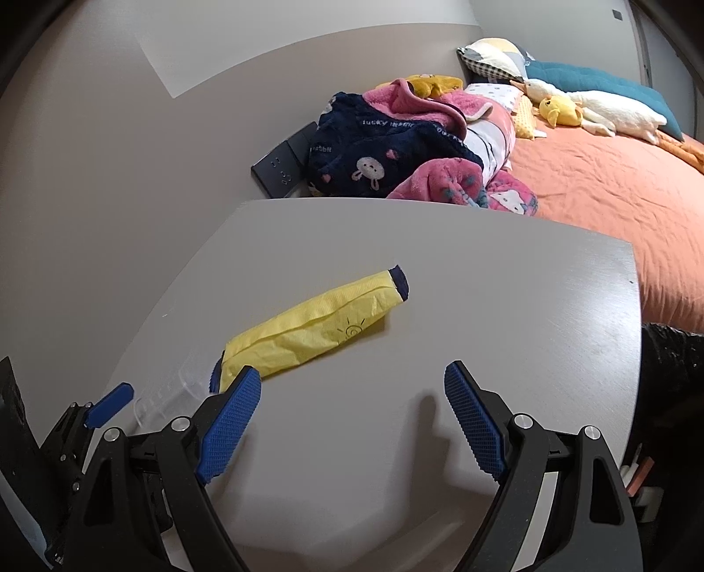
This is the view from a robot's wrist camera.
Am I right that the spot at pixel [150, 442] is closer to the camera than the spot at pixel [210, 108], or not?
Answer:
Yes
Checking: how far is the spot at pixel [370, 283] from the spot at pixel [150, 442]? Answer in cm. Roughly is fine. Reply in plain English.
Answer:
~14 cm
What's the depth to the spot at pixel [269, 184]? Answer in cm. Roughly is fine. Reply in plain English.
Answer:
It's roughly 43 cm from the lens.
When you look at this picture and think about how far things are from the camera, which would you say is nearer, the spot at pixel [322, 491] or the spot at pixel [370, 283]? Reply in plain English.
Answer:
The spot at pixel [322, 491] is closer.
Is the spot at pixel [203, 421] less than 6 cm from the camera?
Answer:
No
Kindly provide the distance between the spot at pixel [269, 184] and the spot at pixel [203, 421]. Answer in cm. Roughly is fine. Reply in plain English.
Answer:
They're about 43 cm apart.
